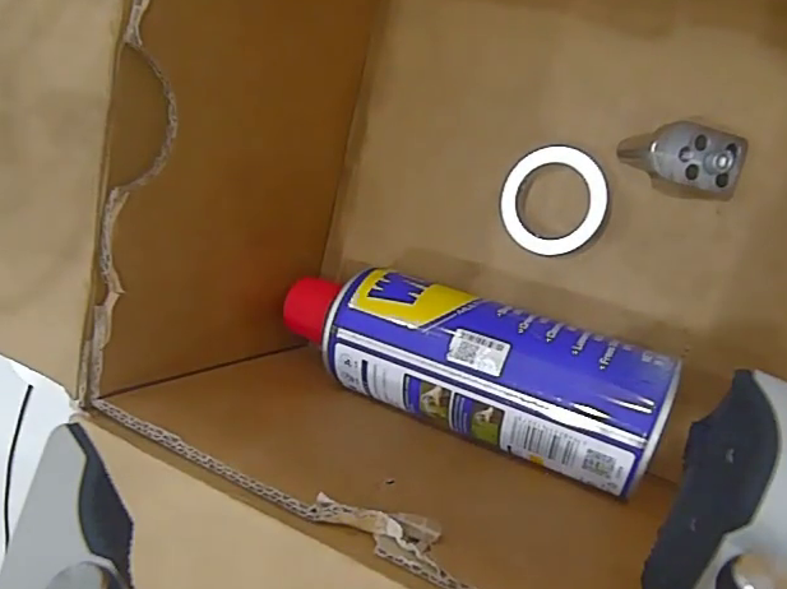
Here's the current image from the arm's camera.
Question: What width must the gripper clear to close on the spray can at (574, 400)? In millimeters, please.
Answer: About 63 mm

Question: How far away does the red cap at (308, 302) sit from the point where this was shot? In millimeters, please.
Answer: About 315 mm

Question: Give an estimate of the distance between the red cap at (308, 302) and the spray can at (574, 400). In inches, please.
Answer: About 5.8 in

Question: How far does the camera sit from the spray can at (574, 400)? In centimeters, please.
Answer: About 25.1 cm

